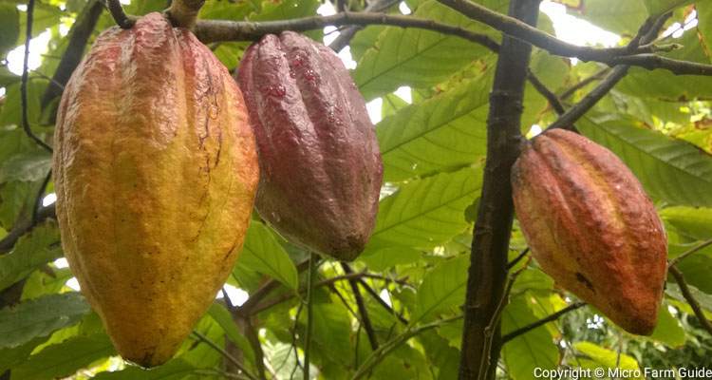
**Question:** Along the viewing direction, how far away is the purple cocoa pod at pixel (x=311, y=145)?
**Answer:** 28.5 inches

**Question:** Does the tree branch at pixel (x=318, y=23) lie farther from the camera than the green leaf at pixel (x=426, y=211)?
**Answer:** no

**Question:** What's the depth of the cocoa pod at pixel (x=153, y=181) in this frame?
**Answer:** 25.0 inches

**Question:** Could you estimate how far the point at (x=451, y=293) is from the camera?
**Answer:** 47.6 inches

